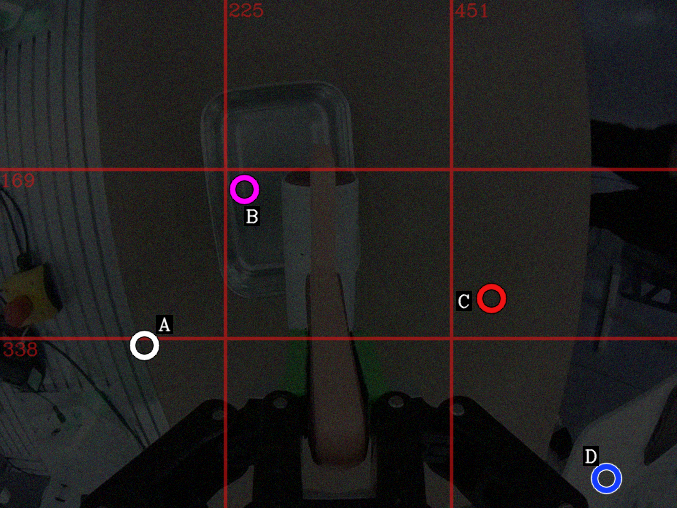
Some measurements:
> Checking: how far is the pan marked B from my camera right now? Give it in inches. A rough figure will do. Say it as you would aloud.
Fifteen inches.
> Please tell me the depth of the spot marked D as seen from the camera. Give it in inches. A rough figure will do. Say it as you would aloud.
Twenty-nine inches.
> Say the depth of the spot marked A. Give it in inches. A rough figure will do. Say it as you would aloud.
Fifteen inches.
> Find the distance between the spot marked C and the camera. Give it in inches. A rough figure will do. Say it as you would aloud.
Eighteen inches.
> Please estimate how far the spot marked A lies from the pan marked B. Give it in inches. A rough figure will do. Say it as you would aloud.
Eight inches.
